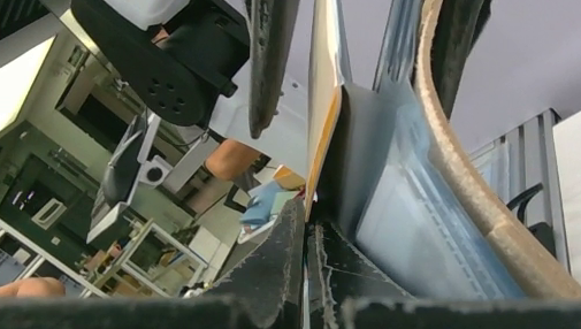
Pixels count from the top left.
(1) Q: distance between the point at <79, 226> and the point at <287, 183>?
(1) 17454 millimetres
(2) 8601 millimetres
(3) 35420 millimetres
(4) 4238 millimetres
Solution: 4
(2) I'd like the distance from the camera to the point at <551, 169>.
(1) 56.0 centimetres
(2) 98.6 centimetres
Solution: 1
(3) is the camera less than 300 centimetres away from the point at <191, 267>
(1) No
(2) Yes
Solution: 1
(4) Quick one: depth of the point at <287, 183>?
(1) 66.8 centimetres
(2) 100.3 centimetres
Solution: 2
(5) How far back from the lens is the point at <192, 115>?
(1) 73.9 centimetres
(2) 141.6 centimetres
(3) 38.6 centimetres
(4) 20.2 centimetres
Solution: 3
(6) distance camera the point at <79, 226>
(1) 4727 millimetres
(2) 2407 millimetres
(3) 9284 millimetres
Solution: 1
